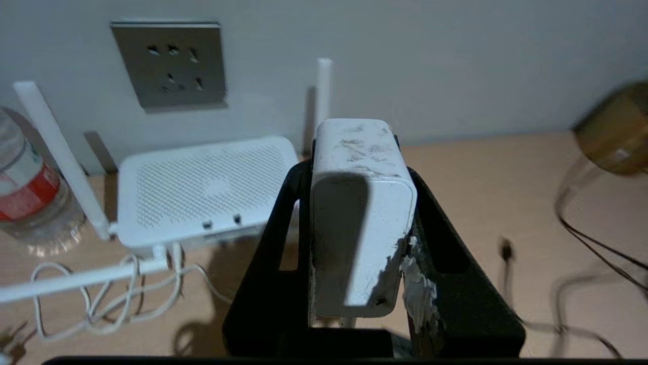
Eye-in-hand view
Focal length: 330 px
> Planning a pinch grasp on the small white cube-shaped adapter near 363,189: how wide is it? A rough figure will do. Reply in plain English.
The small white cube-shaped adapter near 363,189 measures 3cm across.
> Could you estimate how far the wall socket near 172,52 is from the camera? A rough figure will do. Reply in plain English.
The wall socket near 172,52 lies at roughly 30cm from the camera.
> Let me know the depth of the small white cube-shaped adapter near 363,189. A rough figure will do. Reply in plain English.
From where the picture was taken, the small white cube-shaped adapter near 363,189 is about 9cm away.
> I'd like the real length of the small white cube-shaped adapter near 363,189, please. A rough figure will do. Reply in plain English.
The real-world length of the small white cube-shaped adapter near 363,189 comes to approximately 7cm.
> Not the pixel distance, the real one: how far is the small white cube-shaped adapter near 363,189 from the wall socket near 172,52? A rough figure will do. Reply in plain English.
The straight-line distance between the small white cube-shaped adapter near 363,189 and the wall socket near 172,52 is 29cm.
